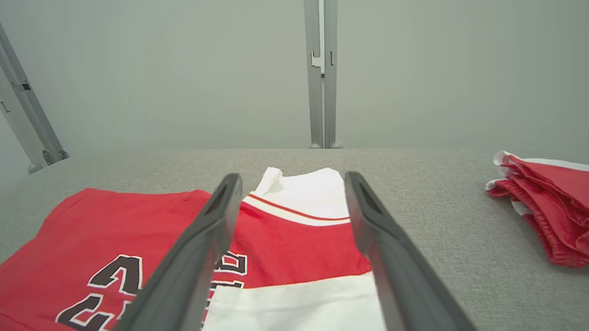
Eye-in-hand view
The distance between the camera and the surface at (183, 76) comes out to 75 cm.
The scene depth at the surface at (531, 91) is 66 cm.
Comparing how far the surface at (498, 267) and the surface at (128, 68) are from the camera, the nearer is the surface at (498, 267).
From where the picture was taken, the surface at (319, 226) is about 28 cm away.
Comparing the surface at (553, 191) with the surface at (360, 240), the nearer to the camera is the surface at (360, 240).
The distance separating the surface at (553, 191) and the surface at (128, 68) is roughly 97 cm.
